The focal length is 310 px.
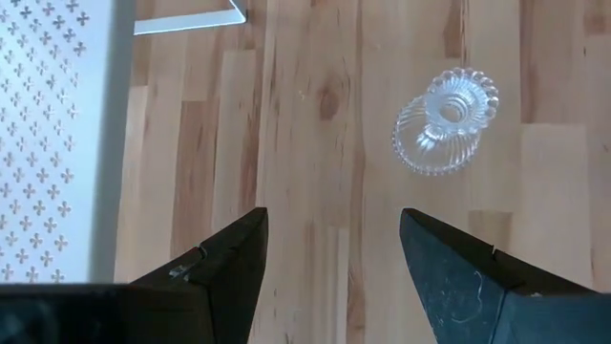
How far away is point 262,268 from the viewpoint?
9.6cm

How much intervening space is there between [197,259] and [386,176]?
216 millimetres

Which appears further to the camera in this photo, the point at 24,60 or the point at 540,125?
the point at 540,125

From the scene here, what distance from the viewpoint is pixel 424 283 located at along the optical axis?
0.09 meters

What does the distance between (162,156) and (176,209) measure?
58 millimetres

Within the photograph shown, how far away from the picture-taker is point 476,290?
6.6 cm

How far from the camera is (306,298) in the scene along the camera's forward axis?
0.27 m

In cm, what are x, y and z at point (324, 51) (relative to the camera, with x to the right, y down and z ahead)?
(1.5, -11.6, 28.8)

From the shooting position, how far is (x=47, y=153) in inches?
6.07

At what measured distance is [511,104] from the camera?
0.808ft

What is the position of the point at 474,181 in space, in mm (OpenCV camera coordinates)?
(135, 5, 248)

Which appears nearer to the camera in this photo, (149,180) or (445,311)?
(445,311)

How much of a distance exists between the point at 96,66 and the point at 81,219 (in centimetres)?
7.5

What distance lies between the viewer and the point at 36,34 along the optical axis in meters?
0.16

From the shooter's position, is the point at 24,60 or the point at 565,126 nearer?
the point at 24,60

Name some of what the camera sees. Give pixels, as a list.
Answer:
- glass holder [446,120]

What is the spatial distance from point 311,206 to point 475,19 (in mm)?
212

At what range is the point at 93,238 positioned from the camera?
0.473ft
